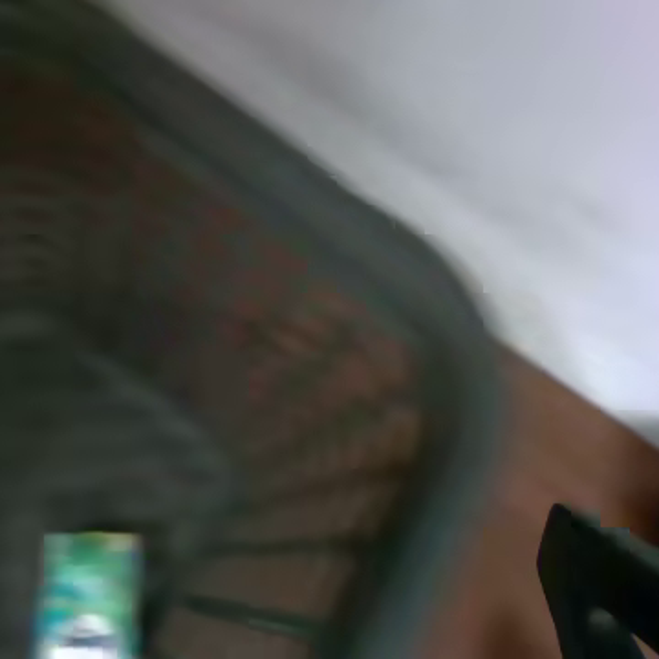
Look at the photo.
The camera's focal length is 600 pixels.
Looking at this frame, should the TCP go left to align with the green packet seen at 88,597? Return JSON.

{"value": true}

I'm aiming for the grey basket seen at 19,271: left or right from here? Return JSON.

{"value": "left"}

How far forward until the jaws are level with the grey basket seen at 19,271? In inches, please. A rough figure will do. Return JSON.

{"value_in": 12}

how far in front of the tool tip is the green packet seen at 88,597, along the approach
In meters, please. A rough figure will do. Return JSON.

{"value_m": 0.18}

